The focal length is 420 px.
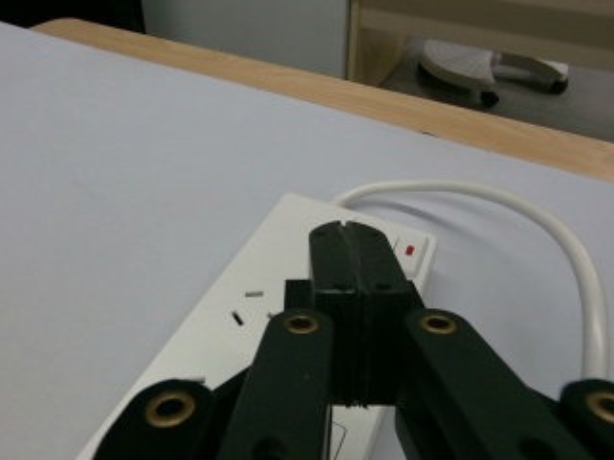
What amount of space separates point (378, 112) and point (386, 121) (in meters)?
0.017

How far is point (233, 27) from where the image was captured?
4.965 ft

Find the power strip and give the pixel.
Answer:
[265, 307]

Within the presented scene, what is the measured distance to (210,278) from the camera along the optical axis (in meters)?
0.216

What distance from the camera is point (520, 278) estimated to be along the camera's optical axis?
0.709 ft

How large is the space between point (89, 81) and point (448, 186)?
0.342m

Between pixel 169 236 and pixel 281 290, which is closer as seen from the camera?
pixel 281 290

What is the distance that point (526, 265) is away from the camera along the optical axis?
223mm

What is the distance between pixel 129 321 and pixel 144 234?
0.059 m

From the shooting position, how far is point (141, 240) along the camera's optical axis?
0.236m

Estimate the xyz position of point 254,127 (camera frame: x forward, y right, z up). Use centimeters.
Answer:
(32.5, -4.1, 8.0)

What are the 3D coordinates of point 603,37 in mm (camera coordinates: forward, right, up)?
(1059, 758, 494)

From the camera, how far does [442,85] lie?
5.723 ft

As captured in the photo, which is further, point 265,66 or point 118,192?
point 265,66

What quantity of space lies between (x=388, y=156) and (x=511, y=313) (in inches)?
5.44

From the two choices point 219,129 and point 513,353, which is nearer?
point 513,353

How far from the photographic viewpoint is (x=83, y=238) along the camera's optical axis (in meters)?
0.237

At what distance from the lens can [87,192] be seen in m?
0.267
